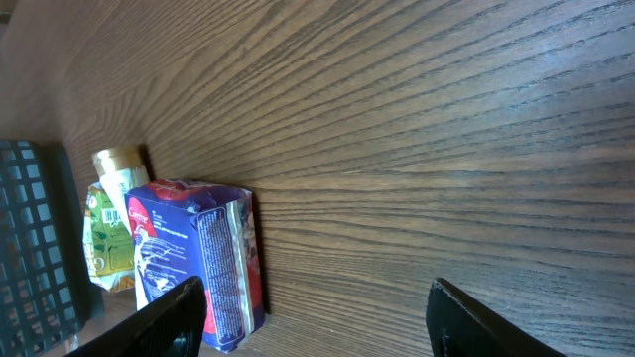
Operator: Work out how far the packet near x=109, y=249 is from the camera's viewpoint. Roughly is fine. Answer in a sentence.
Robot: The z-distance from the camera to the packet near x=109, y=249 is 395 millimetres.
Operator: left or right for the packet near x=109, y=249
Answer in a sentence.
Robot: With the gripper as reference, the packet near x=109, y=249 sits to the left.
